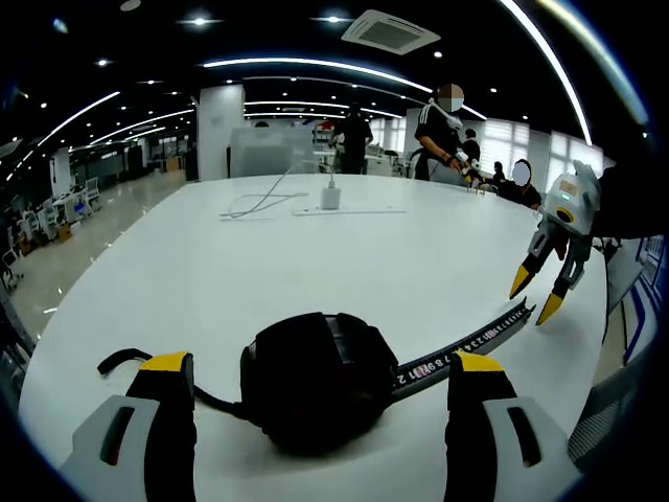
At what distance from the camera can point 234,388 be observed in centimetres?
13.5

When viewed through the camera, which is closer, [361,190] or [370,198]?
[370,198]

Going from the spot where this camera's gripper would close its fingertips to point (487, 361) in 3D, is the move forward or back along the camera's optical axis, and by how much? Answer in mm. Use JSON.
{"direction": "back", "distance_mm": 31}

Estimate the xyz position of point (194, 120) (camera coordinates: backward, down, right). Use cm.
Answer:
(-341.8, -283.2, -283.2)

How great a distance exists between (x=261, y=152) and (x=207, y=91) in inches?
155.07

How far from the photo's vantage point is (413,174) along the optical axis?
1.55 meters

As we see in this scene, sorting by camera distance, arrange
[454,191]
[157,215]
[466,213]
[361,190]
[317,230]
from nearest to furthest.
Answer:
1. [317,230]
2. [157,215]
3. [466,213]
4. [361,190]
5. [454,191]

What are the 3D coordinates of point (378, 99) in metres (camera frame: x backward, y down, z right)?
(-4.908, -4.258, 1.375)

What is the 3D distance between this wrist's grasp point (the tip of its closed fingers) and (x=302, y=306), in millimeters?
117

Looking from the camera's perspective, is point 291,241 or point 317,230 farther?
point 317,230

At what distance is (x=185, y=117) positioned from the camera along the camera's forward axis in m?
3.56

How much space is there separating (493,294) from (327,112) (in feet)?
20.36

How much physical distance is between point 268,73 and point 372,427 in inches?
193.01

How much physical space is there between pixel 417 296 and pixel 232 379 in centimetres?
21.8

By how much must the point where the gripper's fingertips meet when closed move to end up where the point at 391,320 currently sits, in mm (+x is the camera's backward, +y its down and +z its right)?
(-101, 9, 61)

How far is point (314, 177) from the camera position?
0.94 metres

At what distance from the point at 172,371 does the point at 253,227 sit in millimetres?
370

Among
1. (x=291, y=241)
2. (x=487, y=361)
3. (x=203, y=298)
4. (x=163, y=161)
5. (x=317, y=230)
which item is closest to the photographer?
(x=487, y=361)

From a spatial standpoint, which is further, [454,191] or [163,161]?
[163,161]

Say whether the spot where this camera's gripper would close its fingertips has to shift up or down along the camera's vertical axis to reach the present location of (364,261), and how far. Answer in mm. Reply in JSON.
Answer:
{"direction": "up", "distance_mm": 48}

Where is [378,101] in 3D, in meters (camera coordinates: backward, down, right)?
(-5.006, -4.258, 1.394)

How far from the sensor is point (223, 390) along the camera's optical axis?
0.13m

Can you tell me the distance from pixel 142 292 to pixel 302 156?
1.03 meters

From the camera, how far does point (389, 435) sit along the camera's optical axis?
109 mm

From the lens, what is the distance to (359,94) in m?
4.74

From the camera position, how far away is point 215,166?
380.6 cm

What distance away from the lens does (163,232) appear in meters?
0.38
